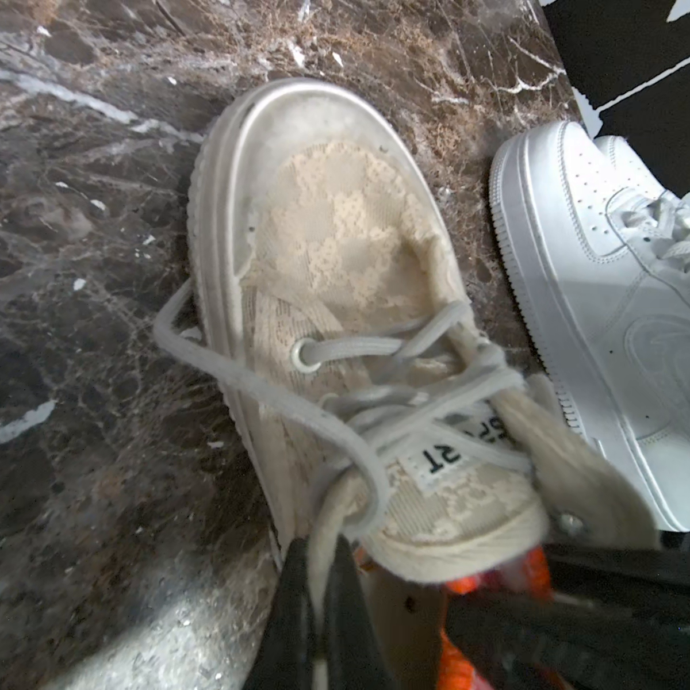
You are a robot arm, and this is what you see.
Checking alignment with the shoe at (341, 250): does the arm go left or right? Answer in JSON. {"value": "right"}
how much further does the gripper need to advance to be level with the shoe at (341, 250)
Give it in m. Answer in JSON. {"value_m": 0.066}
